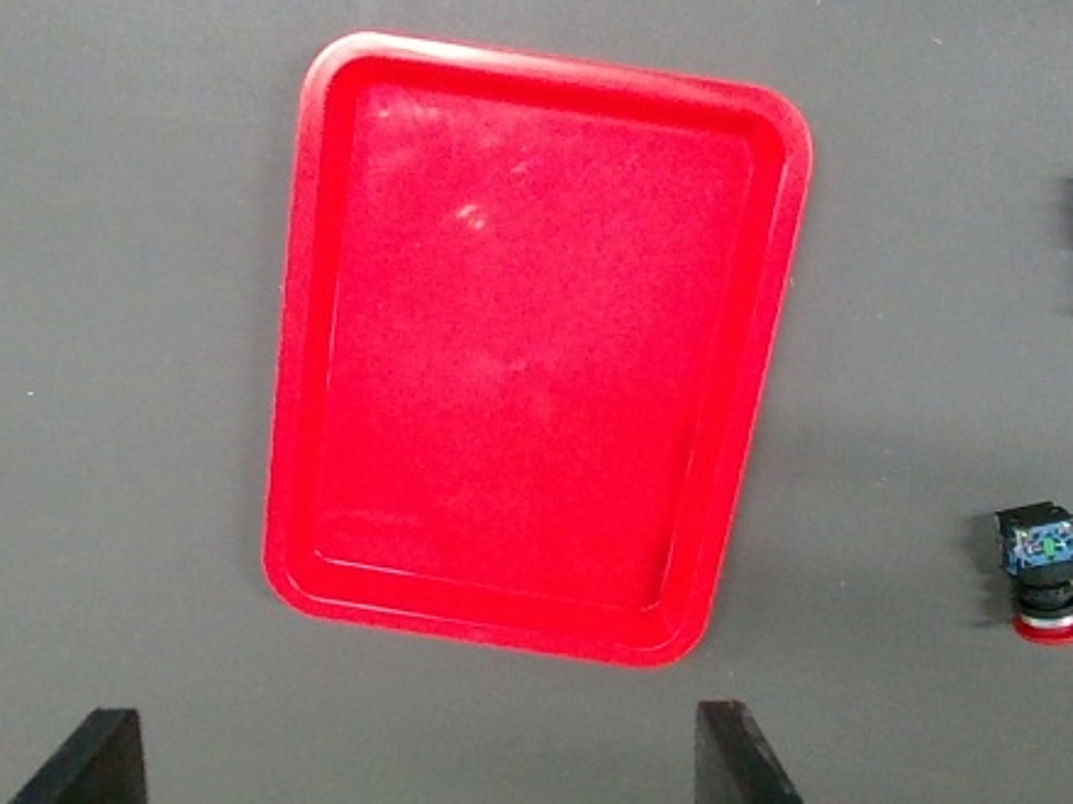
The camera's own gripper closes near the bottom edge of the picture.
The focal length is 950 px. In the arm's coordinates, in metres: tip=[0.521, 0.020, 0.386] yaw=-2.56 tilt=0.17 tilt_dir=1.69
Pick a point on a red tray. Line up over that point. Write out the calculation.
Red tray: at (537, 352)
Where the gripper would land: (515, 357)
Gap right in the image ≈ 0.013 m
Gap up in the image ≈ 0.003 m
Image right, in the arm's axes = (cos(yaw), sin(yaw)) = (cos(-2.56), sin(-2.56)) = (-0.836, -0.549)
Image up, in the arm's axes = (-sin(yaw), cos(yaw)) = (0.549, -0.836)
Move = gap right × image right + gap up × image up = 0.013 × (-0.836, -0.549) + 0.003 × (0.549, -0.836) = (-0.009, -0.010) m
New position = tip + move = (0.521, 0.020) + (-0.009, -0.010) = (0.512, 0.010) m
Distance to move = √((-0.009)² + (-0.010)²) = 0.013 m
Already lined up (within 0.02 m)? 0.013 < 0.02, so yes
